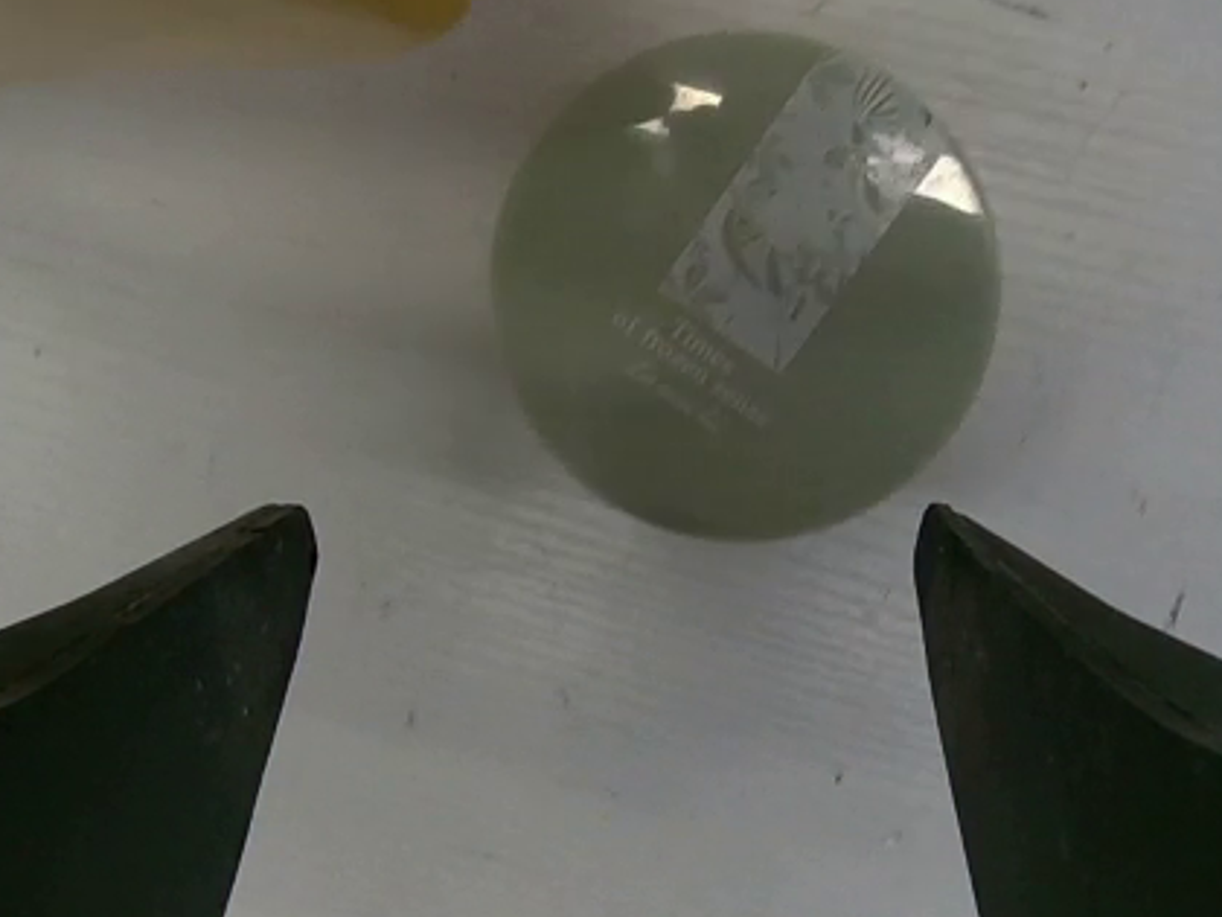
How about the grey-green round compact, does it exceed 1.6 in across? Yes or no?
Yes
